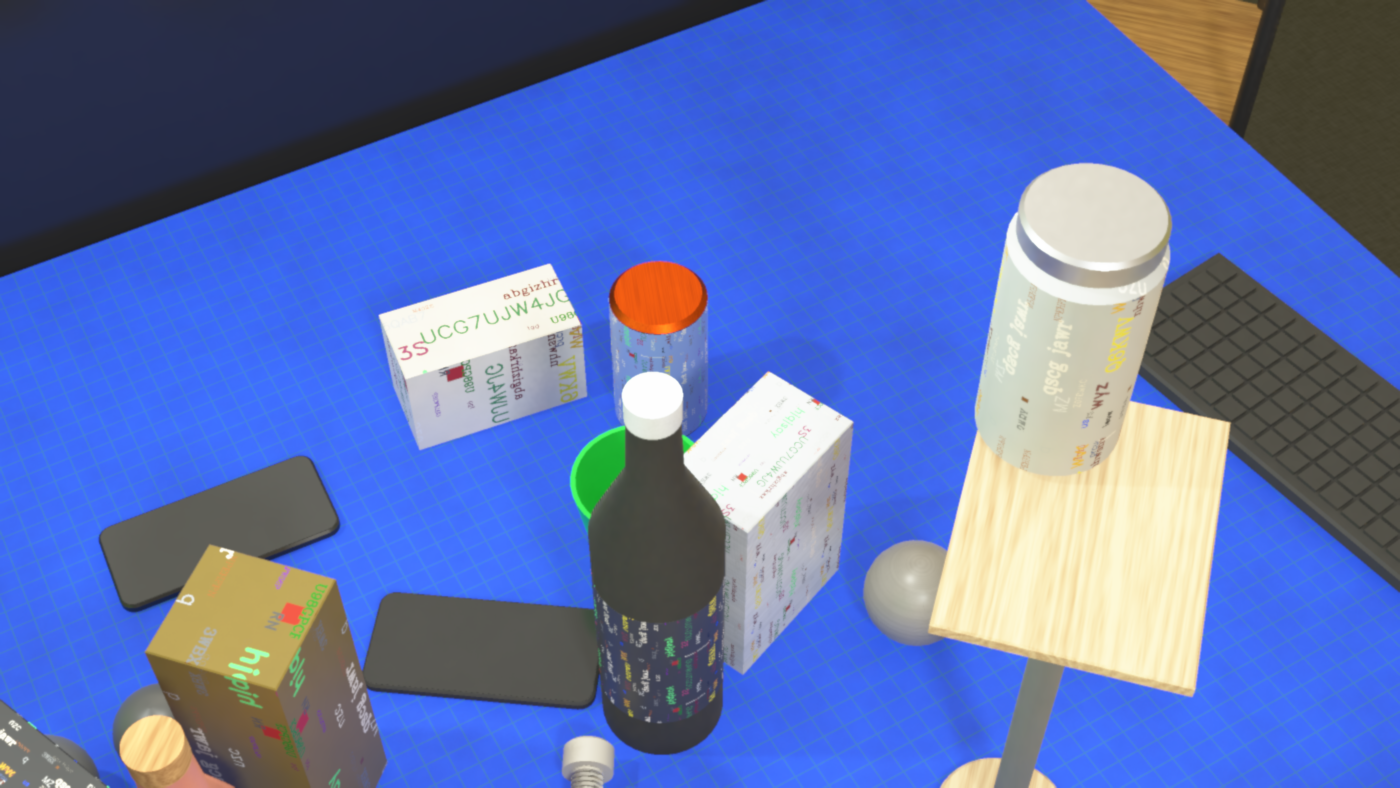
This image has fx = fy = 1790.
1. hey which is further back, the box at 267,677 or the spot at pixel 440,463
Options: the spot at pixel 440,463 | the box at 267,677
the spot at pixel 440,463
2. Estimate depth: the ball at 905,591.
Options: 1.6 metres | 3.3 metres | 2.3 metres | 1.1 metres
1.1 metres
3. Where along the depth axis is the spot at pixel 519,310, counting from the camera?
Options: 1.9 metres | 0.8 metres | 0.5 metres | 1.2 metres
1.2 metres
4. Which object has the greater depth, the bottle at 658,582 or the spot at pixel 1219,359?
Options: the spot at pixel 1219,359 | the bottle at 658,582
the spot at pixel 1219,359
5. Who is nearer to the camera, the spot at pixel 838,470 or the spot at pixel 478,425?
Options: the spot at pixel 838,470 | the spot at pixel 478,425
the spot at pixel 838,470
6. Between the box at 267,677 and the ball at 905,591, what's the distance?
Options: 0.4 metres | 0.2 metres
0.4 metres
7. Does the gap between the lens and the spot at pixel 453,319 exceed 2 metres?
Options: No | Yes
No
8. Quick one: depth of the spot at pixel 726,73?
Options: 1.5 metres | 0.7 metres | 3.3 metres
1.5 metres
